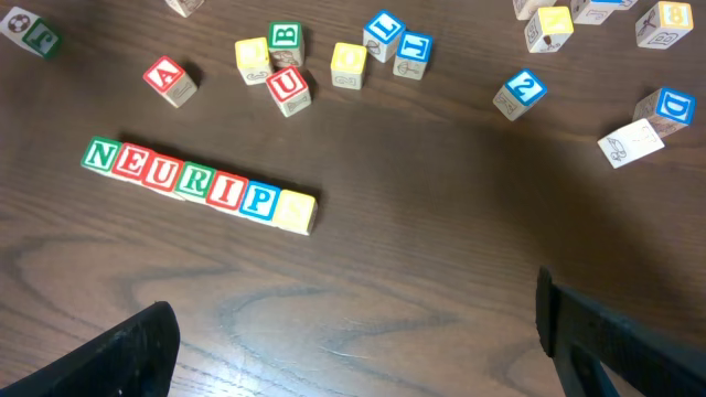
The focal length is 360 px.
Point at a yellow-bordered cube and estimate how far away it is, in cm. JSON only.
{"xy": [349, 53], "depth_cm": 33.1}
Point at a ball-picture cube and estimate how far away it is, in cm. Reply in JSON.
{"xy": [549, 27], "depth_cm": 34.2}
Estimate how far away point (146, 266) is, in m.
0.319
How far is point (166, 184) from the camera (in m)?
0.303
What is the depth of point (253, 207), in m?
0.298
